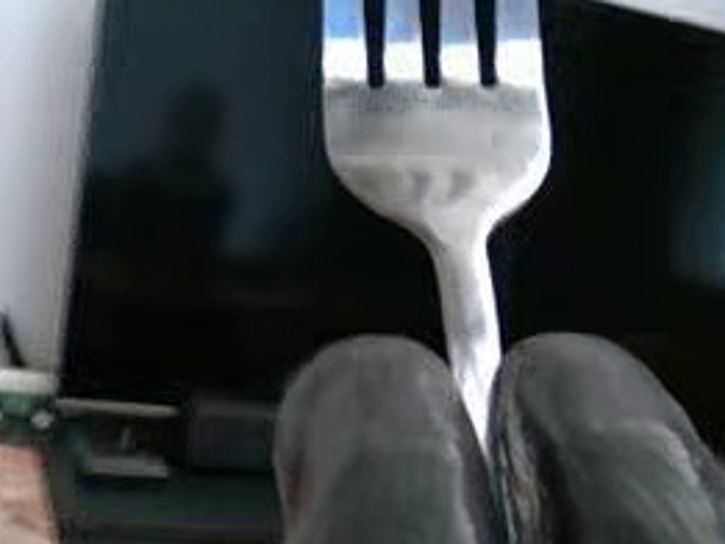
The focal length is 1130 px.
Question: whats closer to the camera the silver metal fork at [426, 98] or the spot at [676, 437]
Answer: The spot at [676, 437] is the nearer one.

Question: Who's closer to the camera, the spot at [409, 112] or the spot at [315, 376]?
Answer: The spot at [315, 376] is closer to the camera.

Question: Judging by depth only, is the spot at [284, 456] nearer to the viewer than the spot at [468, 145]?
Answer: yes

Question: Say the depth of the spot at [376, 351].
Answer: Depth: 94 millimetres.

Question: Can you measure the spot at [409, 112] to the spot at [376, 351]?
Answer: Best guess: 41 millimetres.

Question: Give an estimate of the distance between the spot at [612, 351] and the silver metal fork at [426, 98].
Answer: It comes to 44 millimetres.

